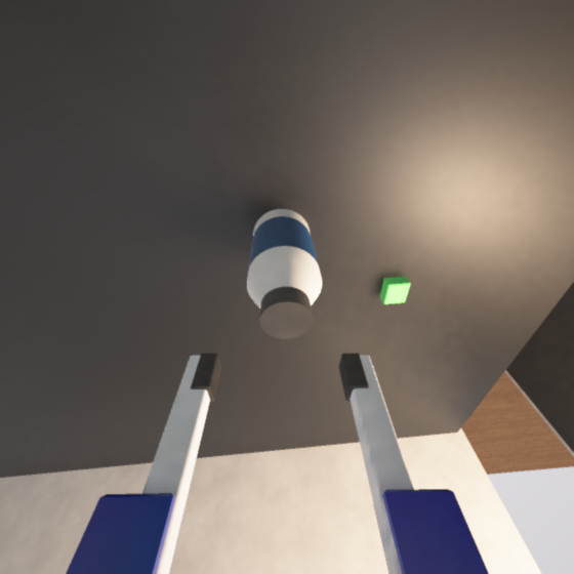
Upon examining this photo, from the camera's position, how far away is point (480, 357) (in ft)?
1.157

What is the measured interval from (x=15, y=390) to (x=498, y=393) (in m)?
2.691

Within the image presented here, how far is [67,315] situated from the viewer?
266mm

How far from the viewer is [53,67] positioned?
0.144 meters

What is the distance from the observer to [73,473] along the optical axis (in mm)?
571

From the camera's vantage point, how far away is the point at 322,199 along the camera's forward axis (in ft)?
0.654

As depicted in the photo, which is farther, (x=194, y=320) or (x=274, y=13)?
(x=194, y=320)

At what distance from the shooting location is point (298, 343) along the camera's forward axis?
315mm

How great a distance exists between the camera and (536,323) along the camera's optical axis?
31.0cm

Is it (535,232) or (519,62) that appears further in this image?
(535,232)

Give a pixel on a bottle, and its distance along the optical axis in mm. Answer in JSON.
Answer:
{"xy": [283, 274], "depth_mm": 143}

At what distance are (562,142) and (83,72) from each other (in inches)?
12.75

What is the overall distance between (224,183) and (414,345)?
0.992 feet

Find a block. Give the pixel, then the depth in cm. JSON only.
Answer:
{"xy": [395, 289], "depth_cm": 24.6}

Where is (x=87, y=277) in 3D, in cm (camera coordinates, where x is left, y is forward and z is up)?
(19.1, 23.7, 0.9)

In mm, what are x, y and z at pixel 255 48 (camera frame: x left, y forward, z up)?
(18, 142, 137)

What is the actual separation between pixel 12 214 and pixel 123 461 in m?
0.592

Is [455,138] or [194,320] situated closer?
[455,138]

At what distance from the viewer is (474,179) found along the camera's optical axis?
0.639 feet
